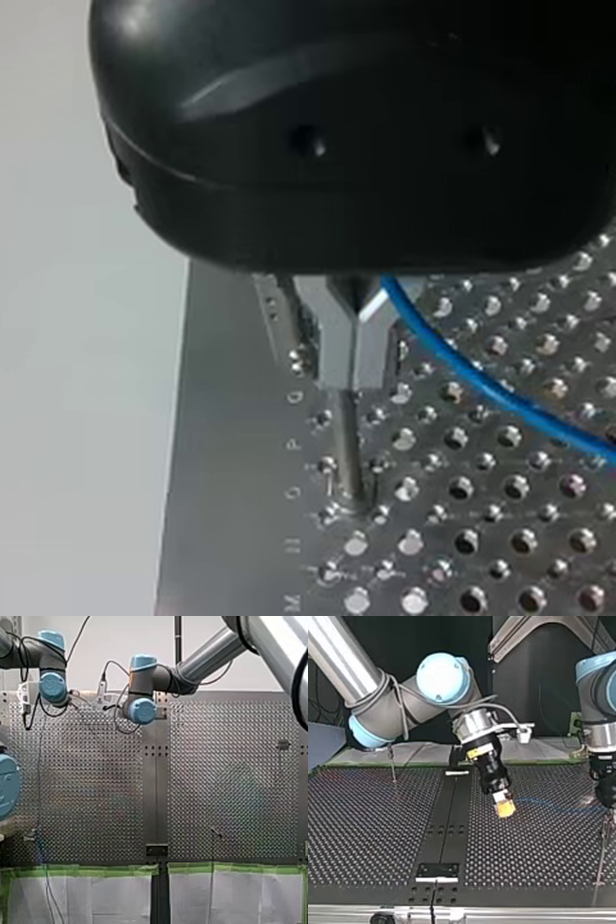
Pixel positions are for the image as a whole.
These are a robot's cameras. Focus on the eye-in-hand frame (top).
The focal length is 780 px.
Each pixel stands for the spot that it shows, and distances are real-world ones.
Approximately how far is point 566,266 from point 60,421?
225 mm

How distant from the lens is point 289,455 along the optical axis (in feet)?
0.999

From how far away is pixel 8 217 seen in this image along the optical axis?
38.6 cm

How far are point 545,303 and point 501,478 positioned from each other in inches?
3.18

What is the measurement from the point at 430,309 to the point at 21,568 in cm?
19.3

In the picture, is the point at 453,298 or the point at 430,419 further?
the point at 453,298

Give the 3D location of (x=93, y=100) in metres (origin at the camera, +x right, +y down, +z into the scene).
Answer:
(-0.117, -0.113, 0.429)

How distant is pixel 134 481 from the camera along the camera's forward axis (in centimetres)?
30.5

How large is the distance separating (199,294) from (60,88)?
17.1 cm

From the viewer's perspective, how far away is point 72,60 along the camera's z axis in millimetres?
448

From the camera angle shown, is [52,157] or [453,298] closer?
[453,298]

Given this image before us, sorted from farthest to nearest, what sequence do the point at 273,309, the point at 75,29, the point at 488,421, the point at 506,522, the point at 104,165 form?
1. the point at 75,29
2. the point at 104,165
3. the point at 488,421
4. the point at 506,522
5. the point at 273,309

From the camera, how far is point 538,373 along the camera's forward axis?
1.028 feet

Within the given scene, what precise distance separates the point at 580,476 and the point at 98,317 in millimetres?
212

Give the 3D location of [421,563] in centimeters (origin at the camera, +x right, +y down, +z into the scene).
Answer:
(4.1, 9.2, 27.8)

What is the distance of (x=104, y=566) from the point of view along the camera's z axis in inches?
11.36

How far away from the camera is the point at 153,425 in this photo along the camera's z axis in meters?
0.317

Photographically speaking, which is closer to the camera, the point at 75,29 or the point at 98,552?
the point at 98,552

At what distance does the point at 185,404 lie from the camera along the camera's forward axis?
32.0 cm

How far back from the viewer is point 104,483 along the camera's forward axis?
30.6cm

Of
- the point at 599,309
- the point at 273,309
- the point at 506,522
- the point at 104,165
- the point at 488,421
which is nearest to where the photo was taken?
the point at 273,309

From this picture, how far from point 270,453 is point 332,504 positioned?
3.2 centimetres

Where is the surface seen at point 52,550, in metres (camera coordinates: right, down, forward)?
(-0.097, 0.092, 0.293)
